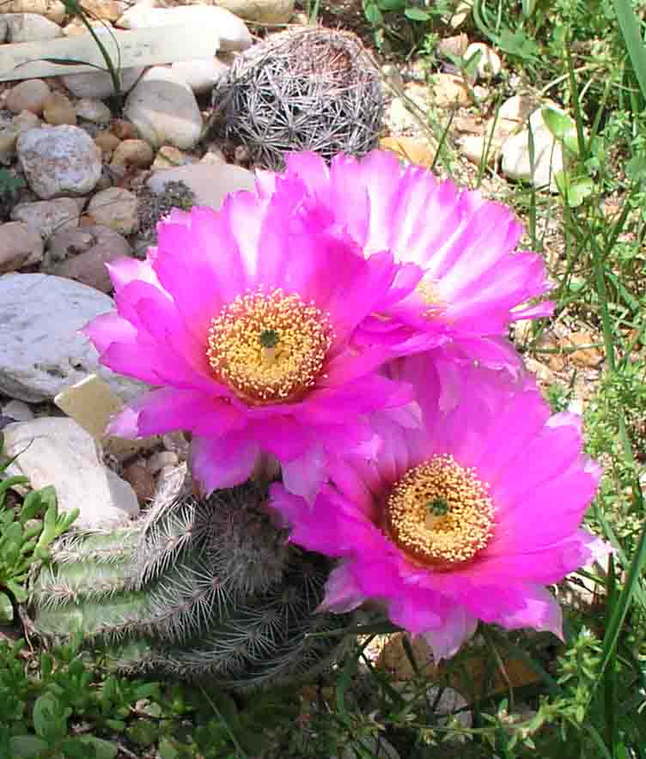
From the lens, the rock located at (205, 181) is about 603 millimetres away.
Physically, the cactus located at (193, 592) is about 84 millimetres in length.
The distance from the camera to the cactus located at (193, 592) comes out to 407 millimetres.
Between the pink cactus flower located at (254, 337) and the flat stone located at (59, 160), the one lying at greater depth is the flat stone.
The estimated width of the pink cactus flower located at (254, 337) is 75 millimetres.
